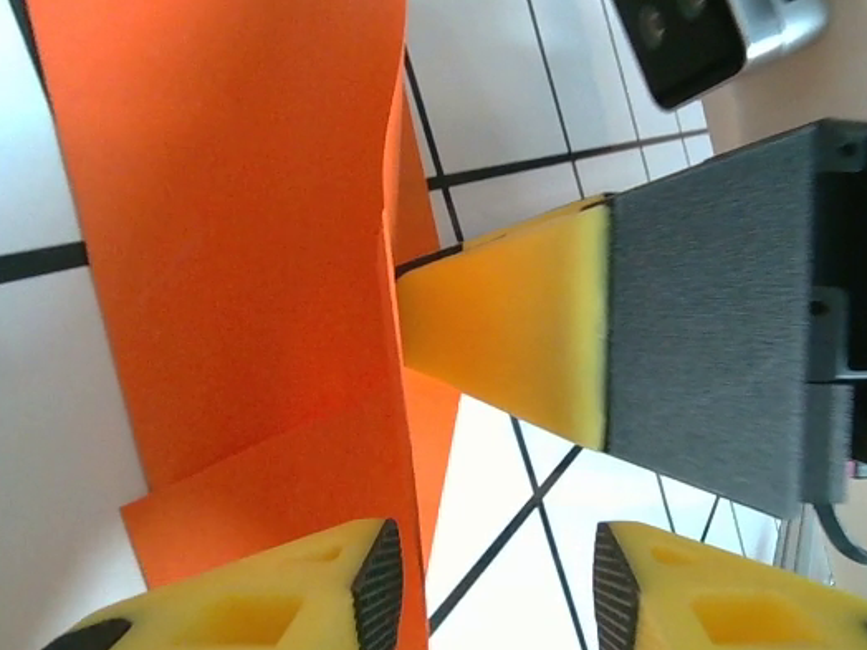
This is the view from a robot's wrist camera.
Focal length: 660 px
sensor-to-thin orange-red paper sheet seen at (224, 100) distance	128 millimeters
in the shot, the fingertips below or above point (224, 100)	Below
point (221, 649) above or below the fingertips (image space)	Below
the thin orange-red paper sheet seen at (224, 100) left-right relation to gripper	Left
